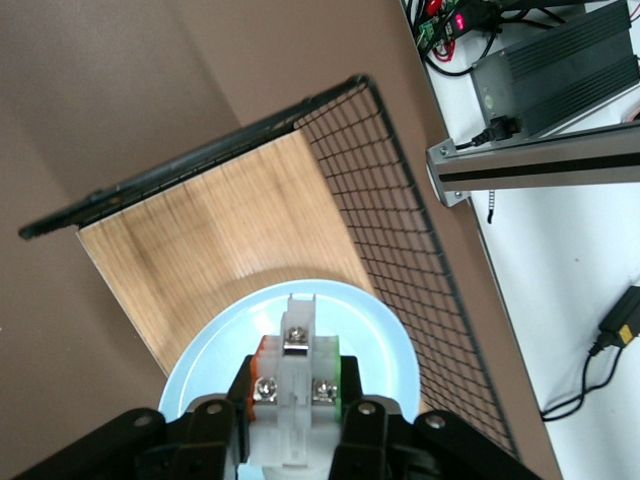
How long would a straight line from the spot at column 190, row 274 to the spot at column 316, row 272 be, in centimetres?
9 centimetres.
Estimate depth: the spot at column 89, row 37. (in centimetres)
35 centimetres.
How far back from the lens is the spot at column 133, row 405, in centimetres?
39 centimetres.
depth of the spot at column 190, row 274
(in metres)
0.25 metres.
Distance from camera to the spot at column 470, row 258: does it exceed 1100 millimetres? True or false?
False.
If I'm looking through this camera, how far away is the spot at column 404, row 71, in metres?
0.47 metres.
